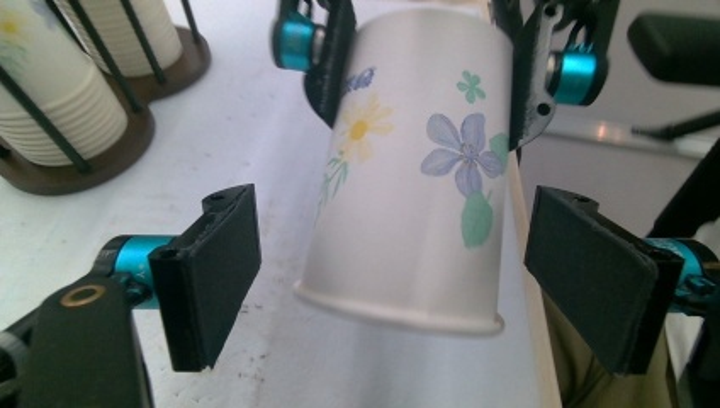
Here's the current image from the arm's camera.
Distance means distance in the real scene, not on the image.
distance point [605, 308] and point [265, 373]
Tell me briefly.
The distance is about 16.6 centimetres.
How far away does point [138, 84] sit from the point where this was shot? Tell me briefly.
The camera is 30.9 centimetres from point [138, 84].
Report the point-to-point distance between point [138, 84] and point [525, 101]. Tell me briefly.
It's about 31.7 centimetres.
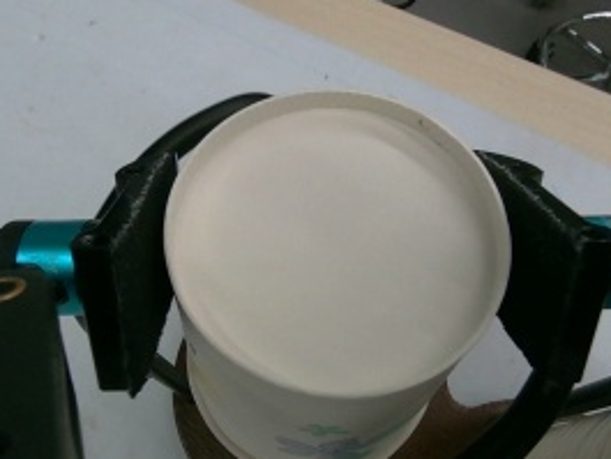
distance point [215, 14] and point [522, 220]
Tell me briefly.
The distance is about 27.7 centimetres.
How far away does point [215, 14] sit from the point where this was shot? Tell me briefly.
The camera is 31.3 centimetres from point [215, 14].
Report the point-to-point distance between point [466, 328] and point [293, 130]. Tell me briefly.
It's about 4.6 centimetres.
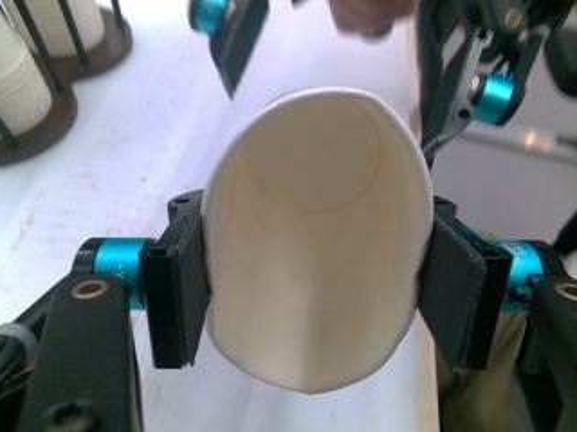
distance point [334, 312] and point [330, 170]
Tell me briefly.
The distance is about 4.1 centimetres.
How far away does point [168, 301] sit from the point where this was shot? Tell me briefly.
The camera is 7.7 centimetres from point [168, 301].
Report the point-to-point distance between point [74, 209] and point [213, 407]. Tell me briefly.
It's about 16.4 centimetres.
